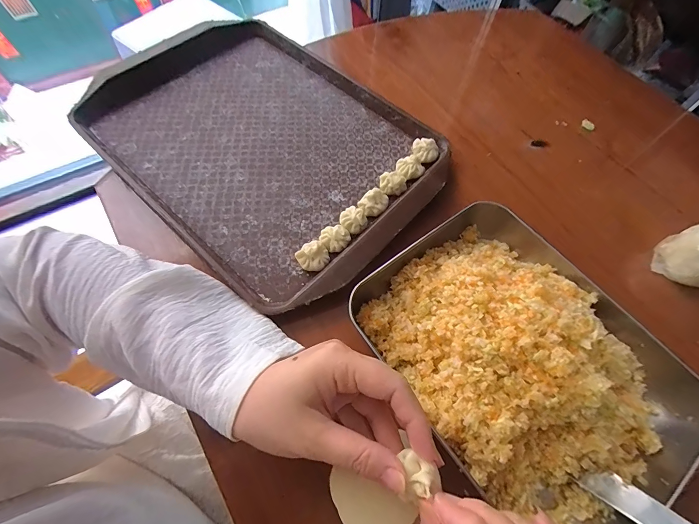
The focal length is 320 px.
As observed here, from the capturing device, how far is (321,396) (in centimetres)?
19.7

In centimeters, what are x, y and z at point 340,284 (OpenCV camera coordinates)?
(-0.8, 2.1, 29.8)

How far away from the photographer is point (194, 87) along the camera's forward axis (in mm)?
449

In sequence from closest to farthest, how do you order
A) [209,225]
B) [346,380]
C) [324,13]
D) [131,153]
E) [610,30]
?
1. [346,380]
2. [209,225]
3. [131,153]
4. [610,30]
5. [324,13]

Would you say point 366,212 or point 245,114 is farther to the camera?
point 245,114

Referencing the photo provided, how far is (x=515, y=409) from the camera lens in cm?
23.4

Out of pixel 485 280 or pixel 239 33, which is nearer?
pixel 485 280

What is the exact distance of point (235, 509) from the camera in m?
0.246

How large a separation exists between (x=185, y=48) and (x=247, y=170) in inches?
9.36

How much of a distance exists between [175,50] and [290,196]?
11.63 inches

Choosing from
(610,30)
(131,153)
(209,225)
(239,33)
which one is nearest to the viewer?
(209,225)

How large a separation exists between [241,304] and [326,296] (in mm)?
80

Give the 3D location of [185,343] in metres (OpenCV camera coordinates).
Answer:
(-0.118, 0.059, 0.231)

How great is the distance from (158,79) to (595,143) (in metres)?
0.604

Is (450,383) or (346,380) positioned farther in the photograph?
(450,383)

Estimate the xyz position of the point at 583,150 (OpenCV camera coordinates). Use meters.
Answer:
(0.310, -0.148, 0.427)

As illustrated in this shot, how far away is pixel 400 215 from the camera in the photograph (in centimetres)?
33.5

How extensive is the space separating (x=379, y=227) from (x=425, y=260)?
0.183 ft

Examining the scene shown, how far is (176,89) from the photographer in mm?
448

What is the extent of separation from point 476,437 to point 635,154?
1.456 feet

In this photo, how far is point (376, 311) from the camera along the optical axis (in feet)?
0.949

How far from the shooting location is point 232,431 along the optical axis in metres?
0.207

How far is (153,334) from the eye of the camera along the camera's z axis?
0.235 m
